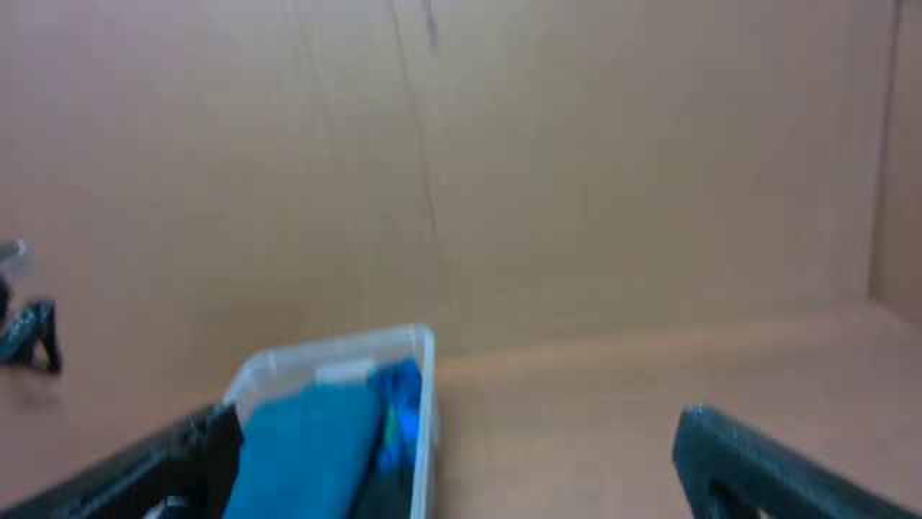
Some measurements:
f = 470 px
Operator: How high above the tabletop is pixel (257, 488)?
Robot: 11.5 centimetres
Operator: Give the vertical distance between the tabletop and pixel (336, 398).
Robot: 12.0 centimetres
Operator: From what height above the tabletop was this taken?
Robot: 47.7 centimetres
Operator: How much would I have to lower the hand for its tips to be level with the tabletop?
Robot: 40.9 centimetres
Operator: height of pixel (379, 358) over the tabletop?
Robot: 10.5 centimetres
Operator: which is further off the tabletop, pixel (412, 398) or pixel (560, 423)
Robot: pixel (412, 398)
